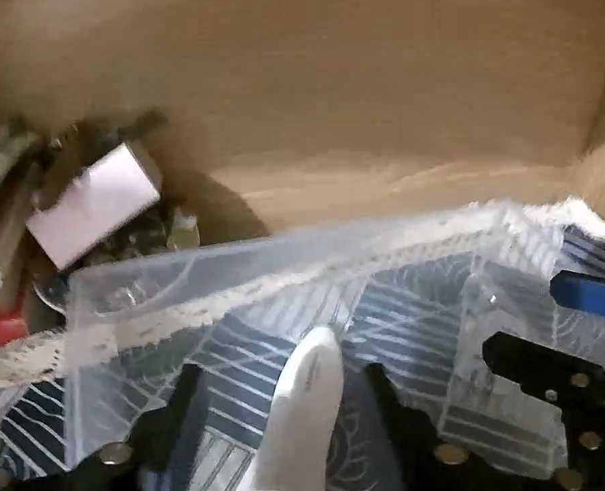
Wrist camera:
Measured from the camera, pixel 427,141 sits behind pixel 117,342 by 122 millimetres.
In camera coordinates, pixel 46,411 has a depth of 175 millimetres.
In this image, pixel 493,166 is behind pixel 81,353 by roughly 222 millimetres.
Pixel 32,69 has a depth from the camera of 198 millimetres.
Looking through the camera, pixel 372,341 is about 245 millimetres away.
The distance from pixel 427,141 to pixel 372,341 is 176 millimetres.
